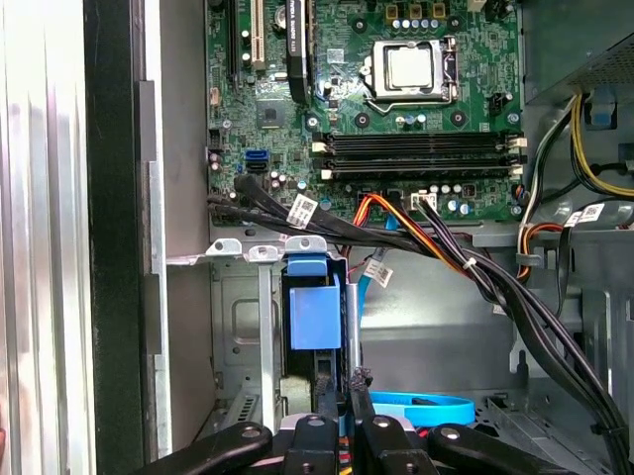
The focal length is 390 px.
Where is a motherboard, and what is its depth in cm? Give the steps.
Pixel: (342, 101)
Opposite edges: (208, 111), (520, 111)
Size in pixels = 520 - 208 = 312 px
Actual size ~ 24.4 cm
Distance from the camera = focal length * actual size / size in pixels = 390 * 24.4 / 312 = 30.5 cm
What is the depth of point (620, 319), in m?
0.210
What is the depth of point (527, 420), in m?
0.289
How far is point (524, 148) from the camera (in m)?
0.312
